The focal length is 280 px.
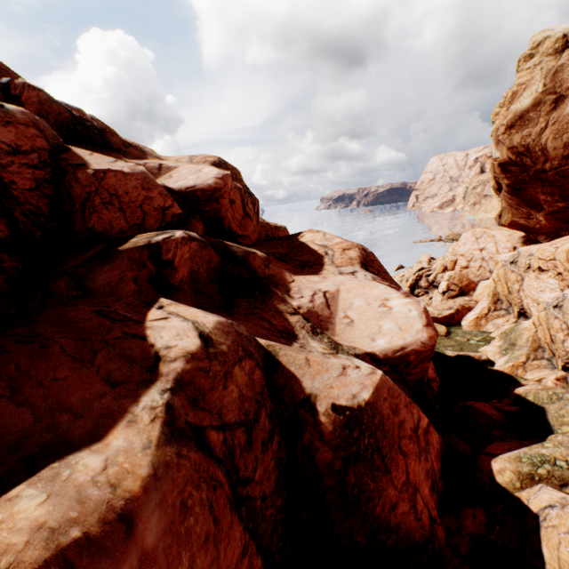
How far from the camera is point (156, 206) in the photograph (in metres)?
15.5

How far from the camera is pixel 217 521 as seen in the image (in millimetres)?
5758

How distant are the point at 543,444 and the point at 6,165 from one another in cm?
2647

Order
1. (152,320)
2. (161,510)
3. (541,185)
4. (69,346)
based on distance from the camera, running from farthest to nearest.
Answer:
1. (541,185)
2. (152,320)
3. (69,346)
4. (161,510)

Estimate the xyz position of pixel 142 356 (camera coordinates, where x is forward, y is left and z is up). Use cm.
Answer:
(746, 372, -188)

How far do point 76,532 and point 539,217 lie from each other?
37077mm

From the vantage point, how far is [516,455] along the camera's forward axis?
40.4 feet

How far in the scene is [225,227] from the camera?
2052cm

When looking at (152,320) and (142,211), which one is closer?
(152,320)

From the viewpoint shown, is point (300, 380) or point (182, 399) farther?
point (300, 380)

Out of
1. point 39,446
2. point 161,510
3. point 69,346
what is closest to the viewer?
point 161,510

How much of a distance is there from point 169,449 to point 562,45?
289 feet

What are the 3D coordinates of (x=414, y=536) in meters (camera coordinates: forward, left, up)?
(9.14, -4.18, -8.10)

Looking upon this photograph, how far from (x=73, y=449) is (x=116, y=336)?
3.38 meters

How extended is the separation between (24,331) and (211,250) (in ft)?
24.7

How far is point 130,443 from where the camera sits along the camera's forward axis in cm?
532

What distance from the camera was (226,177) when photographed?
2005 centimetres

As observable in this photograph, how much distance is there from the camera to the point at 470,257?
134 ft

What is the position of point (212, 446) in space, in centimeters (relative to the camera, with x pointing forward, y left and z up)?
(665, 167, -379)

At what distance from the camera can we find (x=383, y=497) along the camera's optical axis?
8.99m

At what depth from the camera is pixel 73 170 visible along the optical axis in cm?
1406

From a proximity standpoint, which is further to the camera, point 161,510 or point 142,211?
point 142,211

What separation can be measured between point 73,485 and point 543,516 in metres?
14.0
